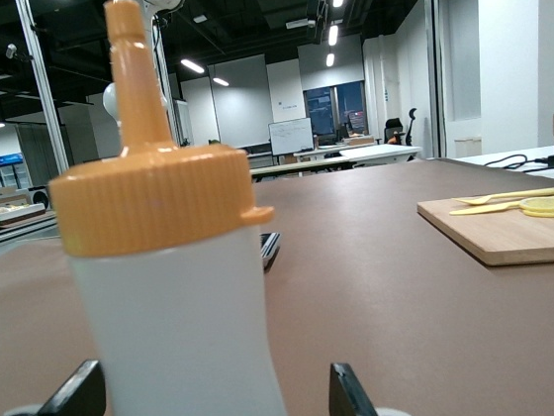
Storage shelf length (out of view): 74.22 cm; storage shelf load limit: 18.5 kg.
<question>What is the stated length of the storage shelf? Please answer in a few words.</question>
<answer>74.22 cm</answer>
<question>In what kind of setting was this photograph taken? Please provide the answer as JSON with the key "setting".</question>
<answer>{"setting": "an indoor office or laboratory space"}</answer>
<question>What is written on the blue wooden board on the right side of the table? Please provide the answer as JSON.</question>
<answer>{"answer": null, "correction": "The wooden board is light tan rather than blue, and no writing is visible on it."}</answer>
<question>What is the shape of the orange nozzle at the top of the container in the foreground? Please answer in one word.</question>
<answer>Conical</answer>
<question>Which way should you move, and how far in each direction, so you point directly at the bottle located at x=180, y=318?</question>
<answer>0 inches to the left; 2 inches up.</answer>
